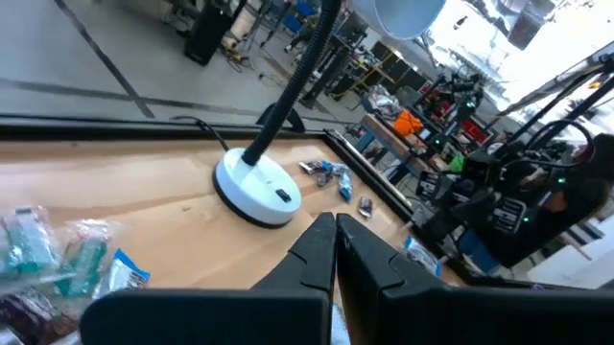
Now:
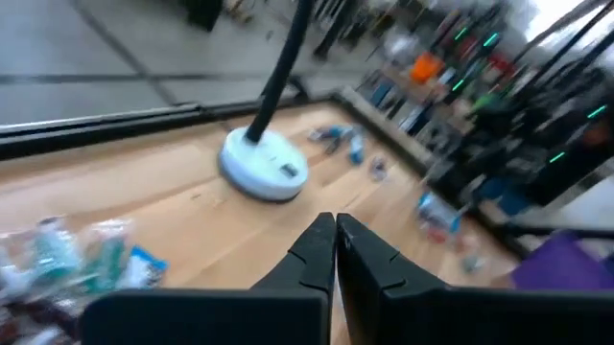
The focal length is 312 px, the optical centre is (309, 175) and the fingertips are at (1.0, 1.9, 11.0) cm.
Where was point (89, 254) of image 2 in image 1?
[68, 252]
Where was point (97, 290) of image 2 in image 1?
[70, 293]
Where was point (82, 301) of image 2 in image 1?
[52, 303]
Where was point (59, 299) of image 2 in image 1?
[23, 298]
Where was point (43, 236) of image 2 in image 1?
[19, 226]
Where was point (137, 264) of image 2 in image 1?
[119, 270]
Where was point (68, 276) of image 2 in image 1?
[39, 273]
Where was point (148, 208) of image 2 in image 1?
[135, 214]
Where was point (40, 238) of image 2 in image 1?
[13, 227]
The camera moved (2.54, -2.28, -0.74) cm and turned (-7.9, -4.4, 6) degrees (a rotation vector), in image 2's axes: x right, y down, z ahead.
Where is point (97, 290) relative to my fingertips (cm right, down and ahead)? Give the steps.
Same point in image 1: (70, 293)
Lens distortion: small
Without the rotation = (70, 293) rotated by (7.9, 4.4, -6) degrees = (125, 262)
Shift in x = 125 - 97 = 28 px
Pixels from centre = 125 - 309 = -184 px
Depth = (focal length * move right - pixels from centre * move ahead) / shift = (312 * 2.54 - (-184) * (-0.74)) / 28 = (792.48 - 136.16) / 28 = 656.32 / 28 = 23.4 cm
Right of the camera ≈ -16.1 cm
Down from the camera ≈ 8.8 cm
Offset = (right, down, depth) - fingertips = (-16.1, 8.8, 23.4) - (1.0, 1.9, 11.0) = (-17.1, 6.9, 12.4) cm
Between the fingers? no
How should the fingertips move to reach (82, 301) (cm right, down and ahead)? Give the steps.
Same point in image 1: (52, 303)
Lens distortion: small
Without the rotation = (52, 303) rotated by (7.9, 4.4, -6) degrees = (112, 272)
Shift in x = 112 - 82 = 30 px
Pixels from centre = 112 - 309 = -197 px
Depth = (focal length * move right - pixels from centre * move ahead) / shift = (312 * 2.54 - (-197) * (-0.74)) / 30 = (792.48 - 145.78) / 30 = 646.7 / 30 = 21.6 cm
Right of the camera ≈ -15.9 cm
Down from the camera ≈ 8.8 cm
Offset = (right, down, depth) - fingertips = (-15.9, 8.8, 21.6) - (1.0, 1.9, 11.0) = (-16.9, 6.9, 10.6) cm
Between the fingers? no
